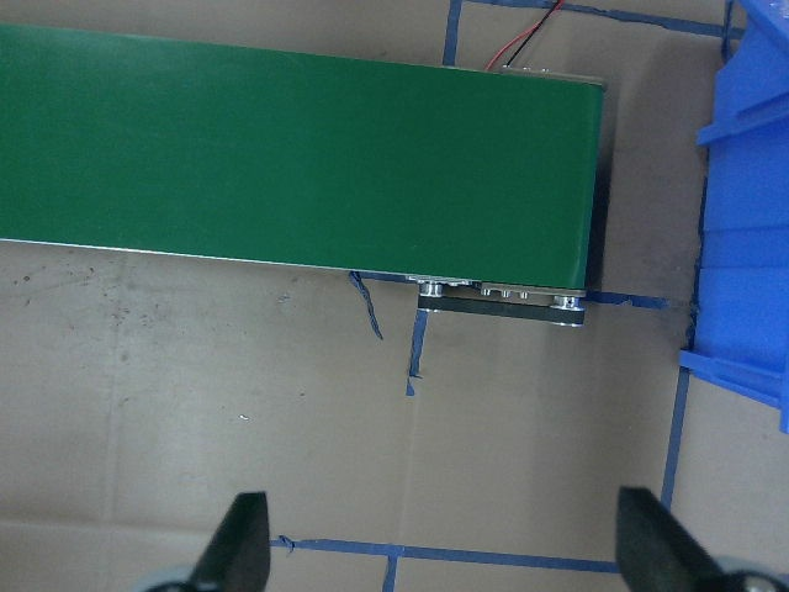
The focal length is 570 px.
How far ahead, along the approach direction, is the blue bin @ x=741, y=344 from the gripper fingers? 27.1cm.
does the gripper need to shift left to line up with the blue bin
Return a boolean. False
